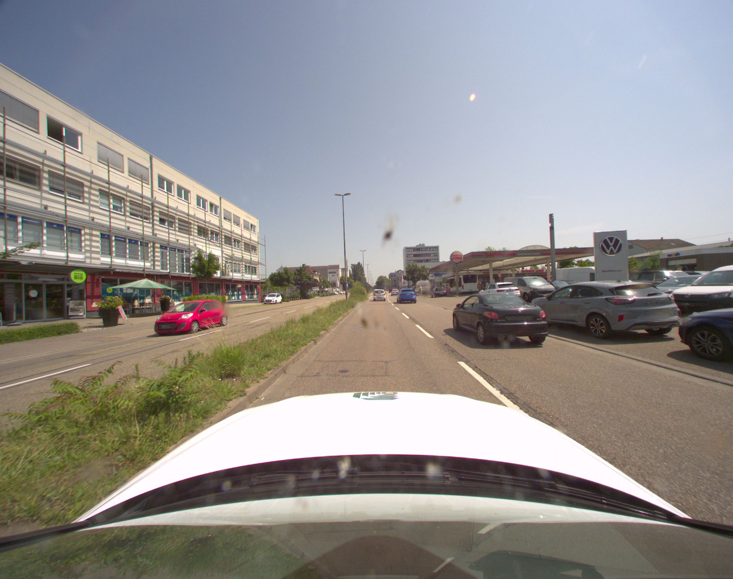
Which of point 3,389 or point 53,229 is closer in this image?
point 3,389

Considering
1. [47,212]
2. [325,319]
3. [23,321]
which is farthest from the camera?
[47,212]

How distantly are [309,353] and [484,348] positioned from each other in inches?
174

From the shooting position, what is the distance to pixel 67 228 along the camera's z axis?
1667cm

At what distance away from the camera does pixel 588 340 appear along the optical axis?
740 cm

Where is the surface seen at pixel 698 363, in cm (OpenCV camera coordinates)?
(598, 137, 501)

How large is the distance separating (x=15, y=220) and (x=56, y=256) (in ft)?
8.59

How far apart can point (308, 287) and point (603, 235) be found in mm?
49876

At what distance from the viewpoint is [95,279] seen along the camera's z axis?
64.1ft

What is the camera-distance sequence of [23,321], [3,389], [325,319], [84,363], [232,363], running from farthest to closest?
[23,321]
[325,319]
[84,363]
[3,389]
[232,363]

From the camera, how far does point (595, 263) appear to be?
1295 centimetres

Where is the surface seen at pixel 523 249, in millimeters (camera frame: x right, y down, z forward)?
(21213, -5302, 38380)

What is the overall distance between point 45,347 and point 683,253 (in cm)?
6044

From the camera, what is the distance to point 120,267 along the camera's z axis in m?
21.4

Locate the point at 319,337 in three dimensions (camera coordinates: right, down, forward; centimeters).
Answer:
(-159, 150, 843)

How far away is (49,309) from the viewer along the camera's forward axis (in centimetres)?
2033

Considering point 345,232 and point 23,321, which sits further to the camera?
point 345,232

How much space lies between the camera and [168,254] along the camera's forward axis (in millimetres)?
24800

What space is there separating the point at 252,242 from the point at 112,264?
77.0 feet

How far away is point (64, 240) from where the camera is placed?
17768mm

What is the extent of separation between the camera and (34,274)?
16066mm

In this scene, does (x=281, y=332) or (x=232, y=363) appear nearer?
(x=232, y=363)

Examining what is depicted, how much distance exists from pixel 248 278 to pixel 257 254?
5114mm
